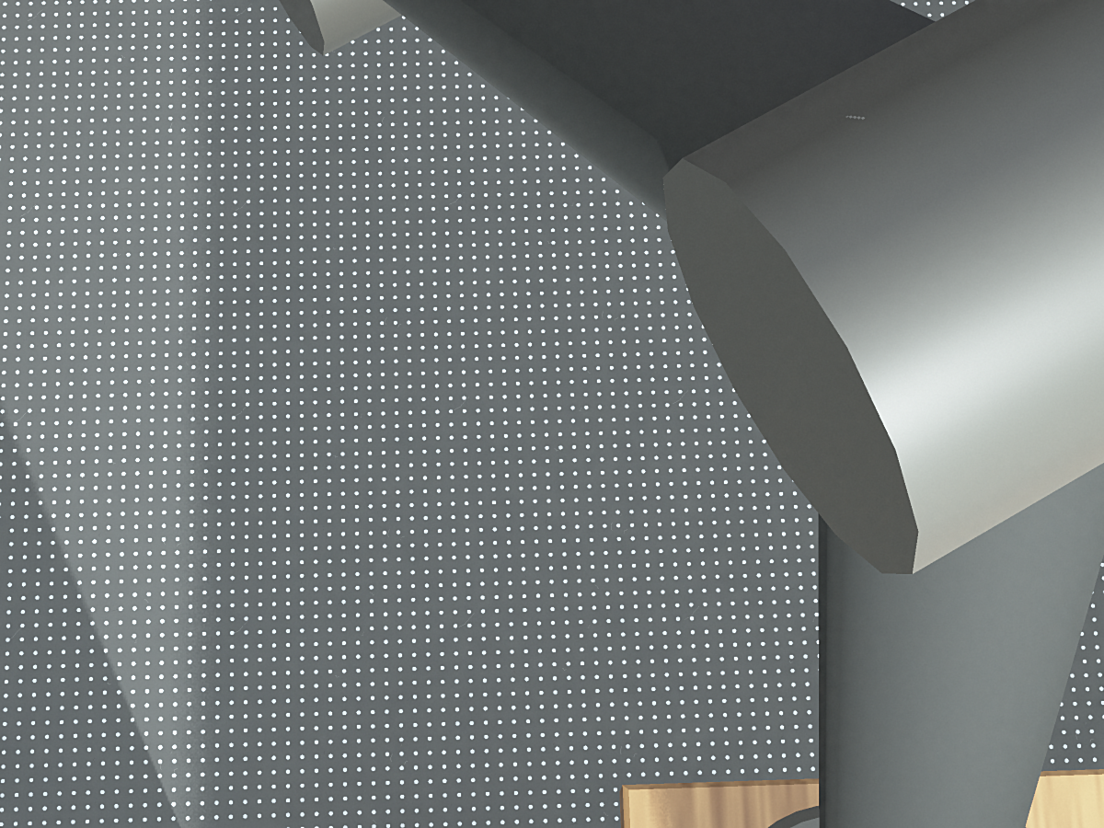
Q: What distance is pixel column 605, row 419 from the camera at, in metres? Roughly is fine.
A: Approximately 1.67 m.
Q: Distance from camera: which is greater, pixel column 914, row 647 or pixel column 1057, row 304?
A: Pixel column 914, row 647.
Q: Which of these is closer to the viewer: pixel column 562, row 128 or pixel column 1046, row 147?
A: Pixel column 1046, row 147.
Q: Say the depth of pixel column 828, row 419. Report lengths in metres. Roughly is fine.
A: Approximately 0.26 m.
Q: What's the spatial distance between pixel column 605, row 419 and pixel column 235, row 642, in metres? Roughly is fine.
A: Approximately 0.33 m.
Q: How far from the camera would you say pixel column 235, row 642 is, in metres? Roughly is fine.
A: Approximately 1.62 m.
